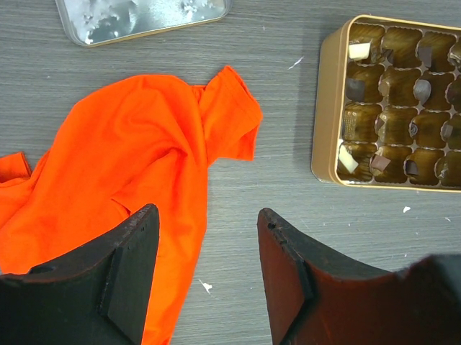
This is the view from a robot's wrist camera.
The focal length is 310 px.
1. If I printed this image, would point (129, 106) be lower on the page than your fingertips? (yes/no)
no
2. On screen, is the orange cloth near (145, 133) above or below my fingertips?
above
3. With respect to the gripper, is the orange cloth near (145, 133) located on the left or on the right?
left
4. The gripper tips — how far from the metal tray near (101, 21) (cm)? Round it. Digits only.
29
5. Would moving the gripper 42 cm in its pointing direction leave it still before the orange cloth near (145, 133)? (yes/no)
no
